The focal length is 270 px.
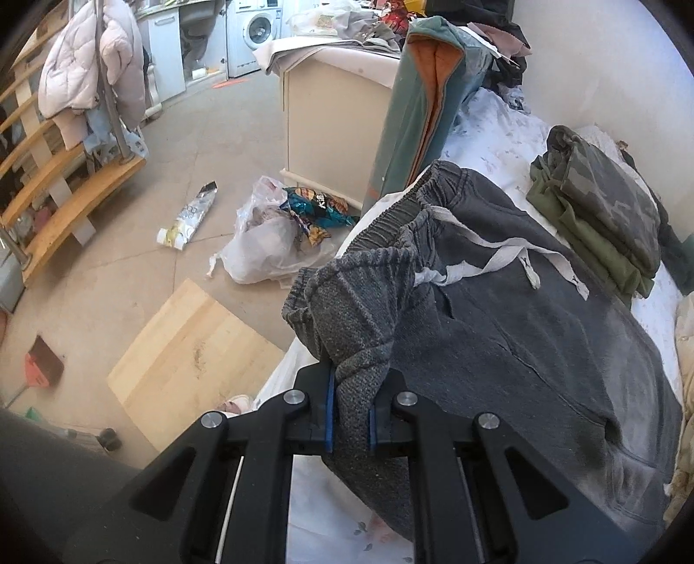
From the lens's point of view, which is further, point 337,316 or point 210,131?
point 210,131

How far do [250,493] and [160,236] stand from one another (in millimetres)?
968

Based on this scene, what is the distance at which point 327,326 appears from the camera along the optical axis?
0.102 meters

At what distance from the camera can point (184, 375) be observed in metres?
0.477

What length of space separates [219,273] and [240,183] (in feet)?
1.417

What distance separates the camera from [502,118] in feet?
2.029

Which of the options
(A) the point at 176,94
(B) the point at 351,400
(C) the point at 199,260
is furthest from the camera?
(A) the point at 176,94

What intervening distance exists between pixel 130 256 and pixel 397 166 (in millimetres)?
959

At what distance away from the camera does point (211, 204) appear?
2.836 ft

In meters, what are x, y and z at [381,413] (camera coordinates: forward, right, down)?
(0.076, 0.010, 0.042)

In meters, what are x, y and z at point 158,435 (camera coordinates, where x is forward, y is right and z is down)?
(0.392, -0.409, 0.336)

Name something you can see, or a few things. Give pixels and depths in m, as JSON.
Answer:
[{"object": "white drawstring", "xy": [505, 255], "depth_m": 0.276}, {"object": "wooden board", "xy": [190, 360], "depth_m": 0.496}, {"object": "cream cabinet", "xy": [334, 116], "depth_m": 0.565}, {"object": "white flowered bed sheet", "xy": [495, 121], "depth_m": 0.558}]

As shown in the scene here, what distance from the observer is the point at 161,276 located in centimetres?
71.6

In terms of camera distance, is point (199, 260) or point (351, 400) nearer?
point (351, 400)

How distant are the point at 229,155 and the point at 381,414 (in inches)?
51.17

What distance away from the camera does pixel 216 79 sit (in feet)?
5.350

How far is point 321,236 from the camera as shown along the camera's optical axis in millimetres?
731

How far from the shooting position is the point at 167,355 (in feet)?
1.615
